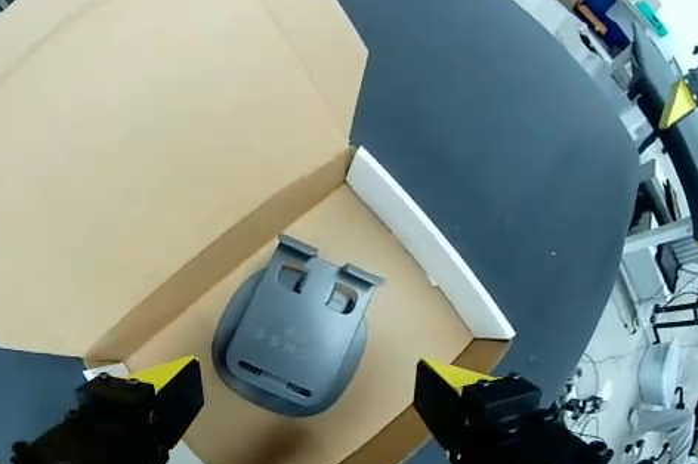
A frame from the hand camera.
In reality, the dark grey metal phone stand is 8 centimeters wide.
Given the dark grey metal phone stand and the box at (111, 254), the farther one from the lens is the dark grey metal phone stand.
